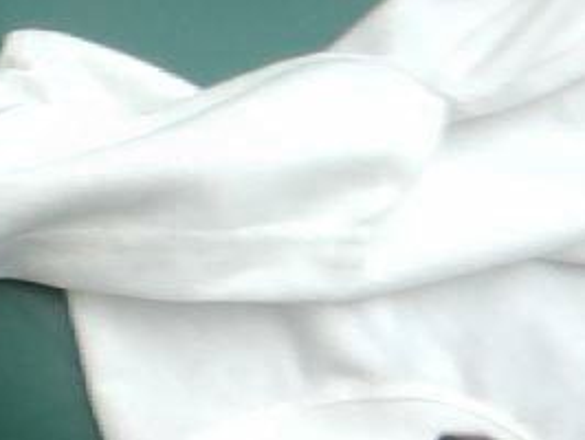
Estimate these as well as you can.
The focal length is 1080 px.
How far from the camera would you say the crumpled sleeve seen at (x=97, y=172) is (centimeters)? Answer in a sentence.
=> Looking through the camera, the crumpled sleeve seen at (x=97, y=172) is about 31.2 centimeters away.
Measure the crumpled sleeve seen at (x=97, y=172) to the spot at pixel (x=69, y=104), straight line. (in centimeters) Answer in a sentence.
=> The crumpled sleeve seen at (x=97, y=172) and the spot at pixel (x=69, y=104) sit about 3.5 centimeters from each other.
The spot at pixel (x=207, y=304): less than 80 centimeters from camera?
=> Yes
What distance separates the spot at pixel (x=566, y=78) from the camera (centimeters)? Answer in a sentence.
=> The spot at pixel (x=566, y=78) sits 37.7 centimeters from the camera.
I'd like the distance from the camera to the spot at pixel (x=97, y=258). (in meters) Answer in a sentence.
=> The camera is separated from the spot at pixel (x=97, y=258) by 0.333 meters.
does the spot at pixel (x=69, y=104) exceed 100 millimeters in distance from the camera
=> Yes
